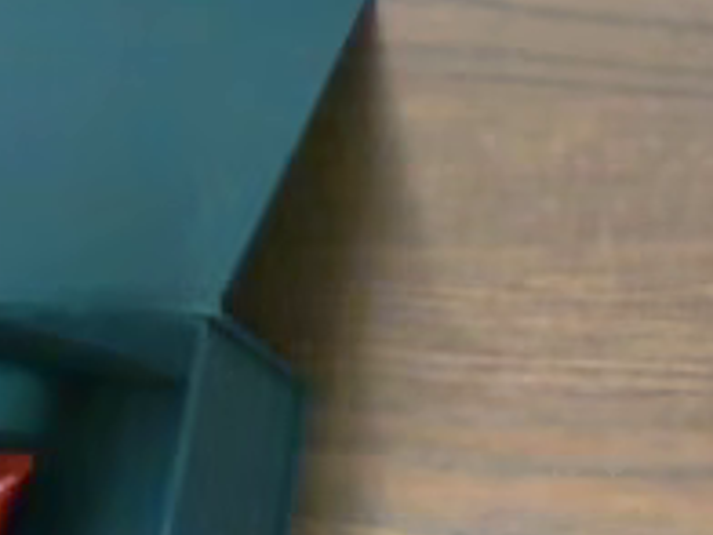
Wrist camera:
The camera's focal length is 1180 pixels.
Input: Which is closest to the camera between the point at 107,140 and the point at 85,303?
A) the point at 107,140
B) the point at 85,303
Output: B
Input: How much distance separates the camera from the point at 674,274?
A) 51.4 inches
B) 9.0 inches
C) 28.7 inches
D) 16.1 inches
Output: D
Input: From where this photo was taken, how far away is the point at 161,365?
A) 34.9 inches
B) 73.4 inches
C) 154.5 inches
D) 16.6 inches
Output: D
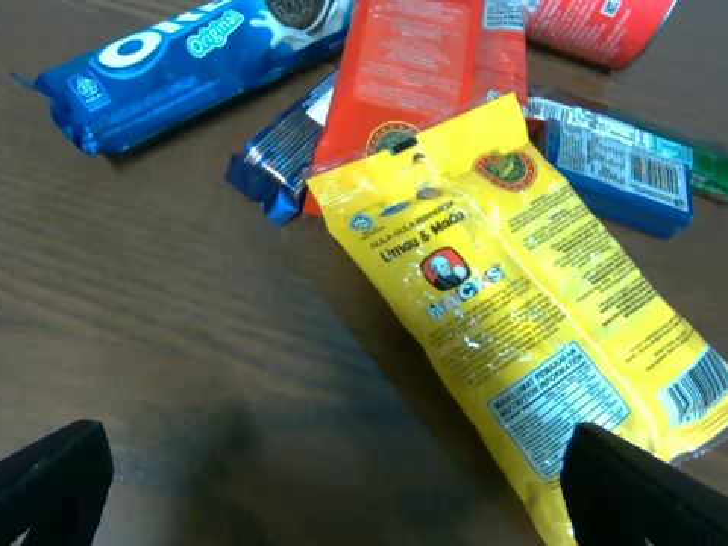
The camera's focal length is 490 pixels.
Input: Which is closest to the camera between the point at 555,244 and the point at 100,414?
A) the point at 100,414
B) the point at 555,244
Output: A
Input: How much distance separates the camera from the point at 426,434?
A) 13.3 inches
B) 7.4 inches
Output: B
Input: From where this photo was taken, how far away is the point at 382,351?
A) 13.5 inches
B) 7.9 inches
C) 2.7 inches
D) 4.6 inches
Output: B
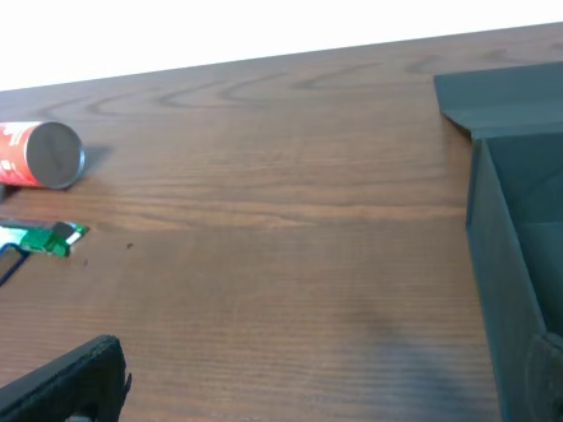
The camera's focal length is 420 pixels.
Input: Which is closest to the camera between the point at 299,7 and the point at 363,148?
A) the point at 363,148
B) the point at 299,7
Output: A
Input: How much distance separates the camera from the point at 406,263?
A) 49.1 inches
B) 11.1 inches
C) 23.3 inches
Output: B
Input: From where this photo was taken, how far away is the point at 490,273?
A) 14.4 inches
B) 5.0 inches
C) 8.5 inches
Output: C
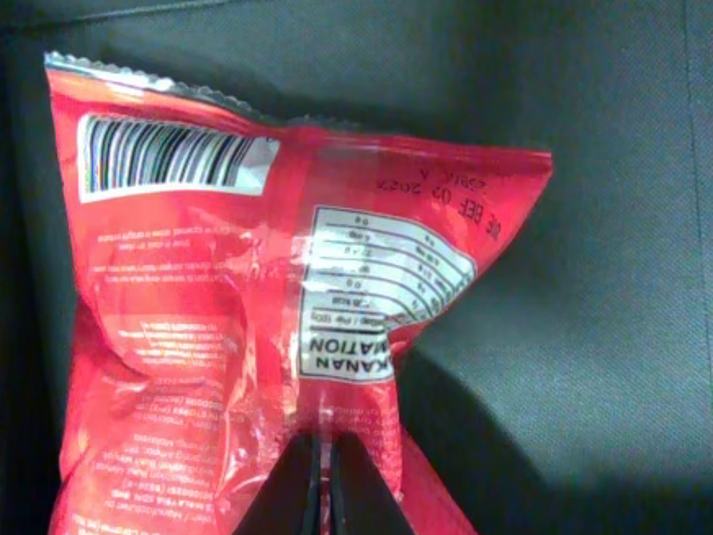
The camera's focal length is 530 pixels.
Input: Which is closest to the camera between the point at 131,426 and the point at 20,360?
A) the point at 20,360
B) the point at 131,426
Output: B
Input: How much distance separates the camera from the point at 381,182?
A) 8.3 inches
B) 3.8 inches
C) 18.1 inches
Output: B
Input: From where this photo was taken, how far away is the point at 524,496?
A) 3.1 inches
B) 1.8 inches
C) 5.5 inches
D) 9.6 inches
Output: C
